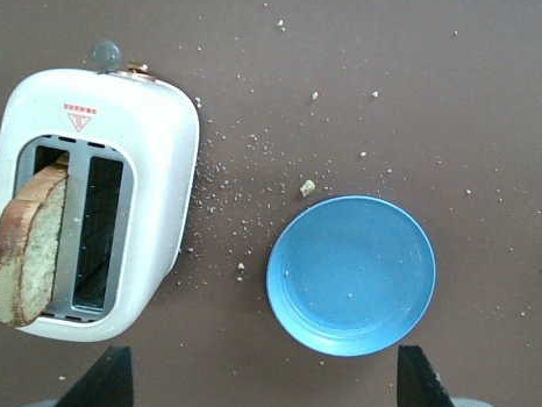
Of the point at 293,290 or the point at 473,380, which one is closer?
the point at 293,290

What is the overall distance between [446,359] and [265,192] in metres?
0.319

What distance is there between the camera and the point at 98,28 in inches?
18.83

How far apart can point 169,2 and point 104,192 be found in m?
0.221

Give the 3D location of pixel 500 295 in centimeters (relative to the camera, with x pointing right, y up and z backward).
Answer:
(28.9, -11.6, -55.5)

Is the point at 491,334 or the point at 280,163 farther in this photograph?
the point at 491,334

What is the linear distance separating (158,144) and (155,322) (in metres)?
0.282

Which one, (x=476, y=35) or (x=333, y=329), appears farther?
(x=333, y=329)

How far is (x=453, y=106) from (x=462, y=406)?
1.327 feet

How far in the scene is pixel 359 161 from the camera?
20.24 inches

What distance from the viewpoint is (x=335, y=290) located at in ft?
1.786

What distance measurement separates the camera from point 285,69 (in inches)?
19.30

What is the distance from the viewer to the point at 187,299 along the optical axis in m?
0.550

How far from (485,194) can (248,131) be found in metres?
0.291

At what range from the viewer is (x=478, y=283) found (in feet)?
1.805

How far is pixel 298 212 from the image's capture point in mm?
527

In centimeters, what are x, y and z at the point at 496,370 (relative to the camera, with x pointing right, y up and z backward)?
(29.4, -21.8, -57.8)

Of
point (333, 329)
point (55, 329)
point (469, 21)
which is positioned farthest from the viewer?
point (333, 329)

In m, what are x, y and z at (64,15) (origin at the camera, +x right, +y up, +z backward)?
(-0.217, 0.198, -0.475)

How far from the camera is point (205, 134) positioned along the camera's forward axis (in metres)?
0.505

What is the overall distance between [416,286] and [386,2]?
32.7cm

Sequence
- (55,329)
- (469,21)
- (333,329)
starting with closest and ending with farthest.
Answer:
(55,329) < (469,21) < (333,329)

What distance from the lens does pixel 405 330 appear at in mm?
535
